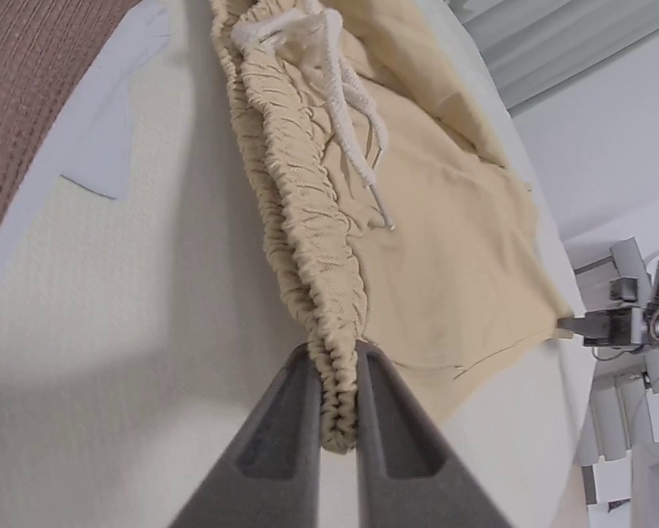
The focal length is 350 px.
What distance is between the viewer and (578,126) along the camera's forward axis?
5.676 ft

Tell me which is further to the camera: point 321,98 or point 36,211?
point 321,98

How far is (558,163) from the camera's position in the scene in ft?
6.133

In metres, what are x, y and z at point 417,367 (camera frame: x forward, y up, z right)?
(0.172, -0.052, 0.043)

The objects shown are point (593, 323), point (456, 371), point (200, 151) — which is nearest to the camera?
point (200, 151)

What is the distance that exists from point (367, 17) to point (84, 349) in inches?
8.01

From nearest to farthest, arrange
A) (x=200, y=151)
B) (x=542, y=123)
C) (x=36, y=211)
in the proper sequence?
(x=36, y=211)
(x=200, y=151)
(x=542, y=123)

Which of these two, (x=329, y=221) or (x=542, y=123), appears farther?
(x=542, y=123)

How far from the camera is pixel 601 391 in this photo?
76.70 inches

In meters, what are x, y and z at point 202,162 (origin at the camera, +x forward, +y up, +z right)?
(0.116, 0.035, -0.046)

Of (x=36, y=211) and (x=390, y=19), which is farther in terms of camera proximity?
(x=390, y=19)

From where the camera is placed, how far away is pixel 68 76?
65 mm

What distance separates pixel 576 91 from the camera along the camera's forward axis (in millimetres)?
1673

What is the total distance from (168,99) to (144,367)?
8.9 cm

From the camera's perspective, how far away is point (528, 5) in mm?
1158

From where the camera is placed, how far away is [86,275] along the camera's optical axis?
8.2cm

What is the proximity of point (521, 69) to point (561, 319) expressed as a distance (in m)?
1.774

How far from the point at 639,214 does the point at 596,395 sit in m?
1.259

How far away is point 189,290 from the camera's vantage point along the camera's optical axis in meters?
0.104

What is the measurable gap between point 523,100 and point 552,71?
0.901 ft

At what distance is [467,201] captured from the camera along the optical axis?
0.901ft

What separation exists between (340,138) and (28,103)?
105 millimetres

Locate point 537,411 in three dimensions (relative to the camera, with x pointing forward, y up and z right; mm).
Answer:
(336, -167, 215)
